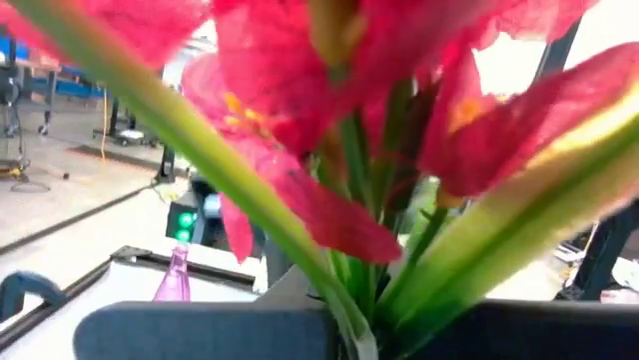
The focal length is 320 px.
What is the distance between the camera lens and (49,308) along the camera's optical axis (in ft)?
1.62

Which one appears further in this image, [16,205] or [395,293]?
[16,205]

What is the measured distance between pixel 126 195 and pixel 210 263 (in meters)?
3.55

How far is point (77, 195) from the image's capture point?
3374 millimetres

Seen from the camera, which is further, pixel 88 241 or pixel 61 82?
pixel 61 82

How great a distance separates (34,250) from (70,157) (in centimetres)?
283.3

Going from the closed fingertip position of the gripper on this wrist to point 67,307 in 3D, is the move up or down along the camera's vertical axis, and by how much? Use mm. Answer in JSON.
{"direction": "down", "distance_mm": 182}

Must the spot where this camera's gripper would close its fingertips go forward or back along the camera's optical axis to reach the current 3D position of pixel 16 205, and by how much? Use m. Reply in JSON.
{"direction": "forward", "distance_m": 2.743}

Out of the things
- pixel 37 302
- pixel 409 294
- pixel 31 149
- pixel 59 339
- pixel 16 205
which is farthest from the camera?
pixel 31 149

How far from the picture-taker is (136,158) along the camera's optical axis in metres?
5.04

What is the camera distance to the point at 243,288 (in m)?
0.69

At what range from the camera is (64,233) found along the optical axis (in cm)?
261.1

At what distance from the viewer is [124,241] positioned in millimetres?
2712

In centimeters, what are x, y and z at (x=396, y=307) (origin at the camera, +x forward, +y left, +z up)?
(6.5, -1.5, -2.5)

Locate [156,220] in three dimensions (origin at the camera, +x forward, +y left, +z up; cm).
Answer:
(323.7, 166.3, -37.6)

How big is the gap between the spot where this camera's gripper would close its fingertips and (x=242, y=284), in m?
0.65

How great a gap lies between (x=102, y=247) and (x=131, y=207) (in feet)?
3.01

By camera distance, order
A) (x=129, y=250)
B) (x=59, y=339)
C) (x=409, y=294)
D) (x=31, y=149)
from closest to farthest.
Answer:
1. (x=409, y=294)
2. (x=59, y=339)
3. (x=129, y=250)
4. (x=31, y=149)

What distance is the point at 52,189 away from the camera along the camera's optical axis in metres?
3.36

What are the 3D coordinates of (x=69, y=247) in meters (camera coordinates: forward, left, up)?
(2.423, 1.911, -0.488)

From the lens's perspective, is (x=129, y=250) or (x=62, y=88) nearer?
(x=129, y=250)

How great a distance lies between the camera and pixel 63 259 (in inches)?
89.02

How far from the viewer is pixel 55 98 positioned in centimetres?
465.1

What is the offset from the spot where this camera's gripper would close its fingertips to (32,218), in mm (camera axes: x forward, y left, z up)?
(2606, 2465, -282)

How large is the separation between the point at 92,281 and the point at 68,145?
18.516ft

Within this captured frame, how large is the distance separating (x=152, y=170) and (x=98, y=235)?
87.26 inches

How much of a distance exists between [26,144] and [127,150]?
1227 mm
